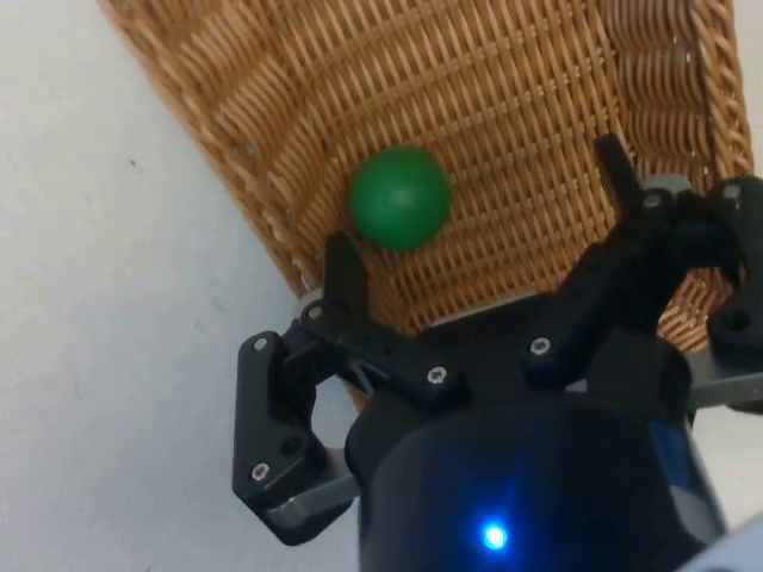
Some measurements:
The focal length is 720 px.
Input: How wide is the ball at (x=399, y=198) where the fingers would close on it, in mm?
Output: Looks like 45 millimeters.
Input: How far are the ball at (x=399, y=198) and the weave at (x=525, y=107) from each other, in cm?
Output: approx 7.0 centimeters
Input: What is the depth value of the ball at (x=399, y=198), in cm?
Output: Looks like 30.9 centimeters.
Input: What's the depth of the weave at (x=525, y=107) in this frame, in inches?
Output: That's 12.6 inches.
